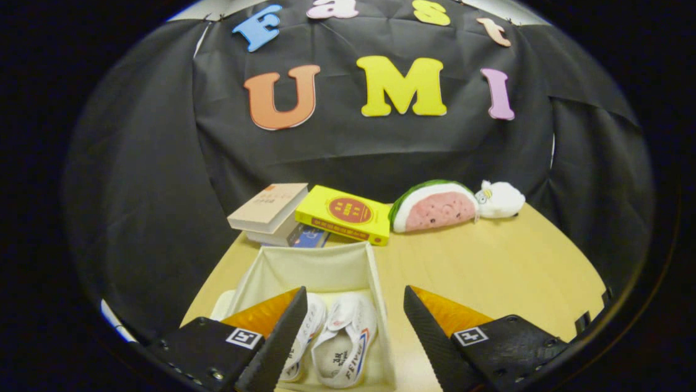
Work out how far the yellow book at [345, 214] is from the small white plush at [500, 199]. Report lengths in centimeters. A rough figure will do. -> 51
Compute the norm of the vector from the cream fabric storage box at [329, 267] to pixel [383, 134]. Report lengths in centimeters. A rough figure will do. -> 60
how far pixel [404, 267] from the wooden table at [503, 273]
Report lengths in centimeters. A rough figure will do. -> 27
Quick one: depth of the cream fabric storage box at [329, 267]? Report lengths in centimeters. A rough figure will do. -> 32
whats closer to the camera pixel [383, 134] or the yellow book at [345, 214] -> yellow book at [345, 214]
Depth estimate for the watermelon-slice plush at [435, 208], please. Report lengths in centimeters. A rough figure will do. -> 53
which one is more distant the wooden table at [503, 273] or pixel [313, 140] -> pixel [313, 140]
